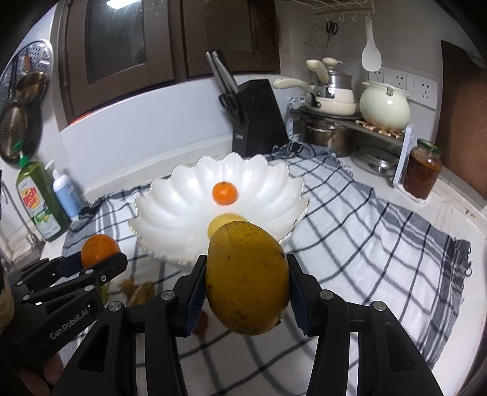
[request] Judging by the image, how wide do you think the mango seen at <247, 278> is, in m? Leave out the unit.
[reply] 0.044
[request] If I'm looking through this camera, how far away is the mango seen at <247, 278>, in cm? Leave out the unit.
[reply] 8.5
